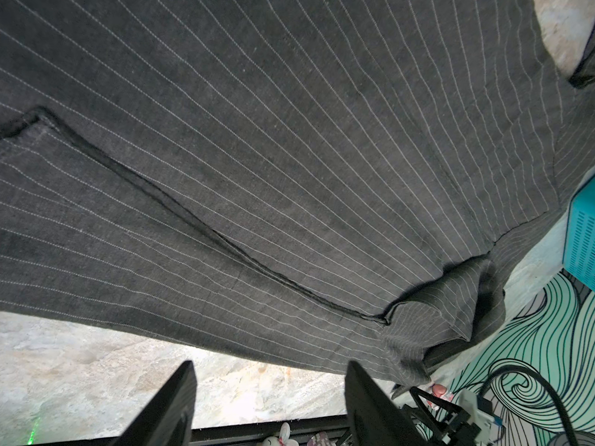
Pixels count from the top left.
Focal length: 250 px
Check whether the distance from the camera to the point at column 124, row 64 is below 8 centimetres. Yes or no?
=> no
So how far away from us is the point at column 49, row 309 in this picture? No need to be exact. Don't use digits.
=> thirteen centimetres
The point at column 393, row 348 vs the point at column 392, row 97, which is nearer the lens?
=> the point at column 392, row 97
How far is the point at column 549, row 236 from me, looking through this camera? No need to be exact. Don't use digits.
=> fifty-two centimetres
